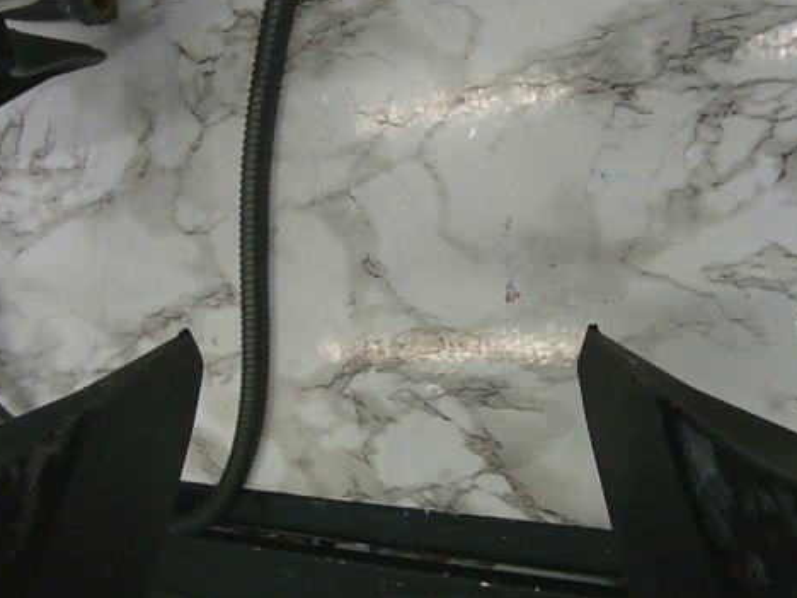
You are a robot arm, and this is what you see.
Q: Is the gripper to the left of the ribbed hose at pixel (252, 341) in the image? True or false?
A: false
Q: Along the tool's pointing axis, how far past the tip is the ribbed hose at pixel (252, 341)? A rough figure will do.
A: I'd say 0.11 m.
